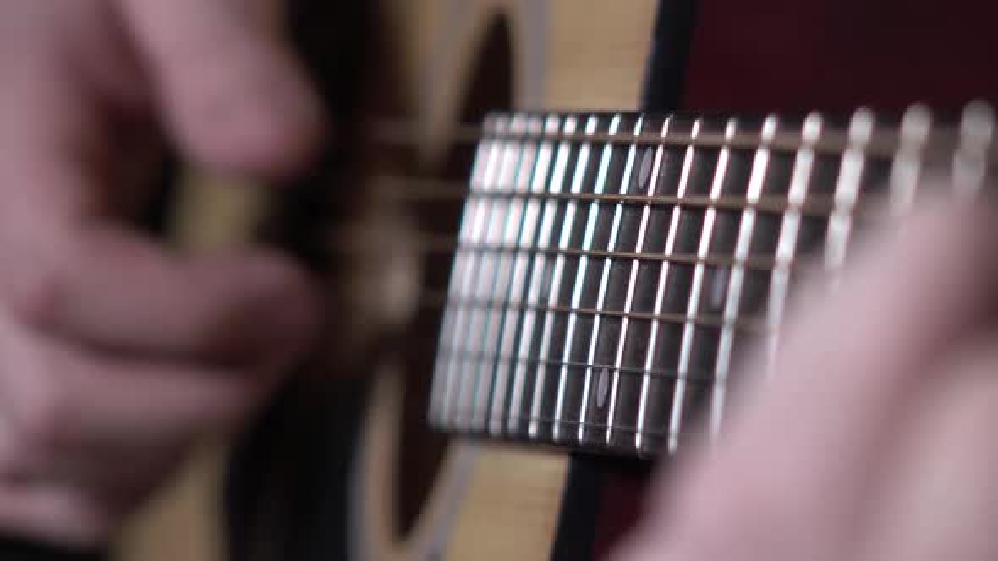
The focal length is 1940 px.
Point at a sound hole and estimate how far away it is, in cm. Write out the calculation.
Pixel: (437, 279)
Edge pixels: (401, 533), (498, 16)
Apparent size = sqrt((498 - 401)^2 + (533 - 16)^2) = 526 px
Real size: about 10.4 cm
Distance from the camera = focal length * real size / apparent size = 1940 * 10.4 / 526 = 38.4 cm
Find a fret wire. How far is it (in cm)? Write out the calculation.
Pixel: (662, 284)
Edge pixels: (641, 443), (668, 119)
Apparent size = sqrt((668 - 641)^2 + (443 - 119)^2) = 325 px
Real size: about 5.0 cm
Distance from the camera = focal length * real size / apparent size = 1940 * 5.0 / 325 = 29.8 cm
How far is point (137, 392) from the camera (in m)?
0.401
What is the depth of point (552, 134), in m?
0.325
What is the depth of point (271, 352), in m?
0.416
